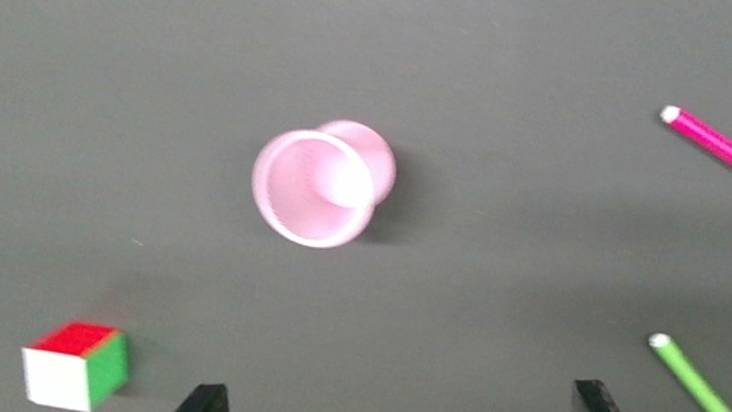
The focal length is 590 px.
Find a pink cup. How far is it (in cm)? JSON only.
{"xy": [322, 177], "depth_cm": 53.6}
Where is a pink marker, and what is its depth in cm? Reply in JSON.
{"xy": [675, 117], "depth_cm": 47.7}
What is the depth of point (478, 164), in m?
0.518
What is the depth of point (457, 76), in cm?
50.1
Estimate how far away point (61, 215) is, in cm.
58.8
